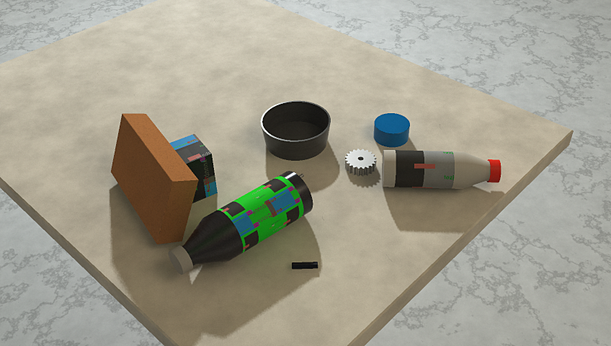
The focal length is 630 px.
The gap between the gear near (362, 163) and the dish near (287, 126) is 3.8 centimeters.
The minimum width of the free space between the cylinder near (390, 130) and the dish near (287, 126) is 6.4 centimeters.
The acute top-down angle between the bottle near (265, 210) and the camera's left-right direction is 40°.
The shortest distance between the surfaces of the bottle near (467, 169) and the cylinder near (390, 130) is 5.1 centimeters.
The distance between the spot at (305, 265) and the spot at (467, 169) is 24.4 centimeters.
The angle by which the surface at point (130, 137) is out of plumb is 22°.
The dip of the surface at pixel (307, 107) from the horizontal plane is 83°.
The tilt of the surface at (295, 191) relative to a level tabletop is 38°.
